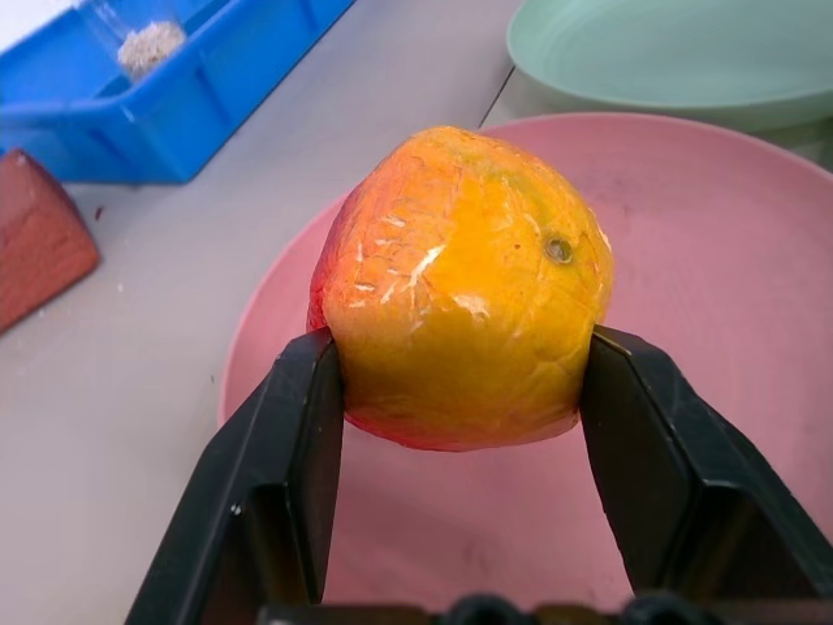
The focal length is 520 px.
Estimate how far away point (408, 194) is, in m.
0.089
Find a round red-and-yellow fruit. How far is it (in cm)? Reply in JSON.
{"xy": [464, 285], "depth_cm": 8.0}
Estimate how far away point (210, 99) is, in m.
0.309
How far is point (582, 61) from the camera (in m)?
0.256
